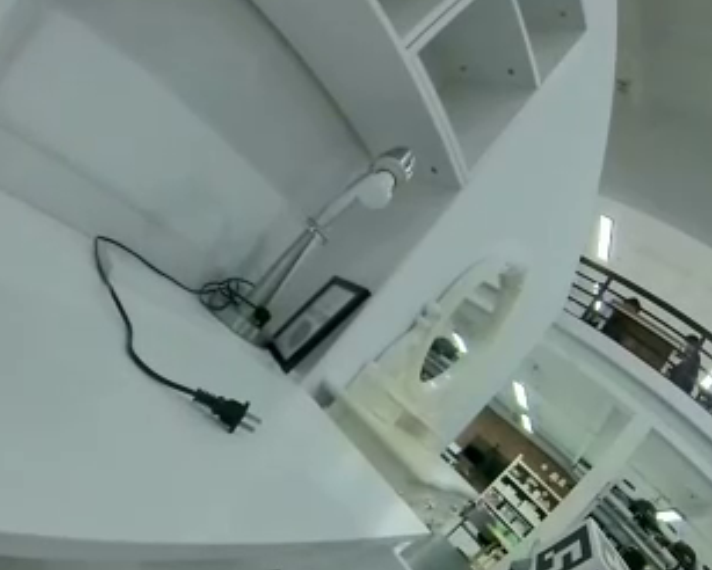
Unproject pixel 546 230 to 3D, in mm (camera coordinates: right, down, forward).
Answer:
(848, -274, 1601)

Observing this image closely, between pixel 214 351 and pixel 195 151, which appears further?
pixel 195 151

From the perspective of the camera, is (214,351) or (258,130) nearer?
(214,351)

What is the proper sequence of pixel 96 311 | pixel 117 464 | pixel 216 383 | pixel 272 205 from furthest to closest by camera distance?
1. pixel 272 205
2. pixel 216 383
3. pixel 96 311
4. pixel 117 464

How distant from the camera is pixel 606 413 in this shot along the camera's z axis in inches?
140.19

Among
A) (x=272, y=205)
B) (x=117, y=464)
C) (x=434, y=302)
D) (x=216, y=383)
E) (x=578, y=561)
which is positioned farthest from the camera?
(x=434, y=302)

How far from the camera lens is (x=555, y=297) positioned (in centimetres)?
213.7

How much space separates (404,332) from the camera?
4.138ft

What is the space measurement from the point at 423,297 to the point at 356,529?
3.329 feet

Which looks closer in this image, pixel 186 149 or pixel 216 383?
pixel 216 383

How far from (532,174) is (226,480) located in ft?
4.735

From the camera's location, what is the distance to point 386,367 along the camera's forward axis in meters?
1.226

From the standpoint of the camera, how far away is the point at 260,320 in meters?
0.664

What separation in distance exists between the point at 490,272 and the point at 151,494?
140.1 centimetres

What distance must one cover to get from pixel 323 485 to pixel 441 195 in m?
0.605

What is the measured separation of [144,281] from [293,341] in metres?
0.284

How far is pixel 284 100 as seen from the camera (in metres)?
0.684

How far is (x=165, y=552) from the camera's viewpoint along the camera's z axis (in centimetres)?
11.1

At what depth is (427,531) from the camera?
0.415 m

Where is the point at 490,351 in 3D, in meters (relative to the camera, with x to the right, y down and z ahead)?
(0.675, 0.300, 1.735)

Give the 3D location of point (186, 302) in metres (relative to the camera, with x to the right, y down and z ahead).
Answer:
(-0.275, 0.018, 0.541)

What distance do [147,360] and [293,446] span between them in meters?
0.176

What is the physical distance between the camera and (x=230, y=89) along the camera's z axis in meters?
0.609
